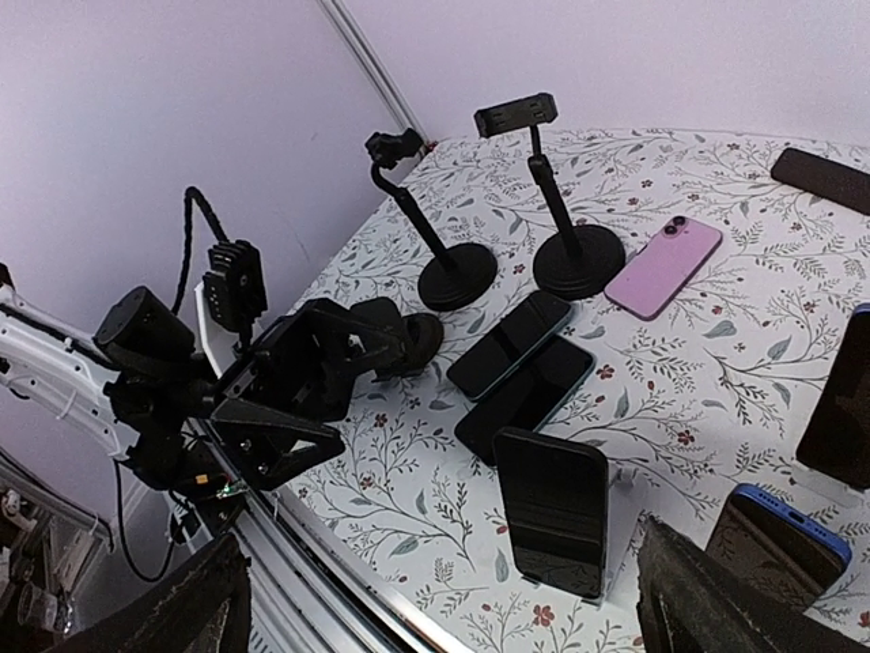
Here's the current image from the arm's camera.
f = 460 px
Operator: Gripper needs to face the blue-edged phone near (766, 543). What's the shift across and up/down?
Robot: Right: 0.154m, then down: 0.075m.
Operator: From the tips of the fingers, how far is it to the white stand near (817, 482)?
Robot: 0.337m.
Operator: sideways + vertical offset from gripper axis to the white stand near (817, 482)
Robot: Right: 0.289m, then down: 0.130m.
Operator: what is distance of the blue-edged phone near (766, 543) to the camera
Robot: 0.162m.
